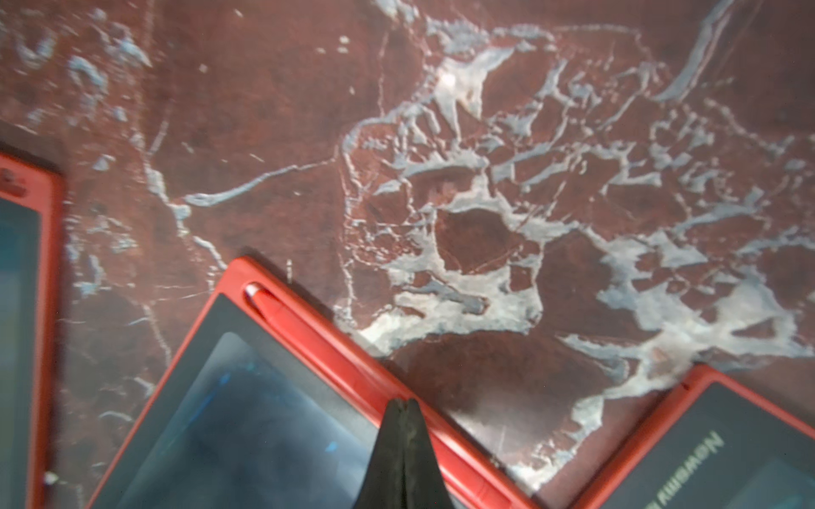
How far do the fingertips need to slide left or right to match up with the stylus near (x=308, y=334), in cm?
3.4 centimeters to the left.
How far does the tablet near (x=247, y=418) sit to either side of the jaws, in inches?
2.4 inches to the left.
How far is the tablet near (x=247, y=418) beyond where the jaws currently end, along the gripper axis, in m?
Approx. 0.009 meters.
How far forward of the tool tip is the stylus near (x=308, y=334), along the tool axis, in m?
Approx. 0.017 meters.
